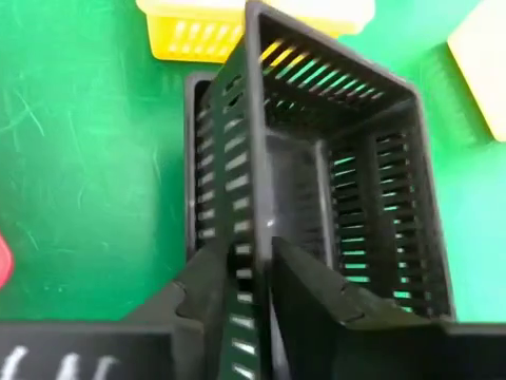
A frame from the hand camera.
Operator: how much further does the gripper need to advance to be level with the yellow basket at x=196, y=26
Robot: 79 millimetres
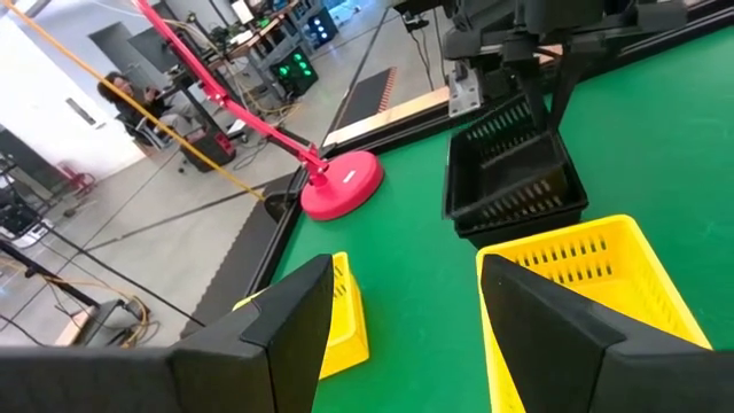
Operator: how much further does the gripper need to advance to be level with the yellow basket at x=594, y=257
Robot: 166 millimetres
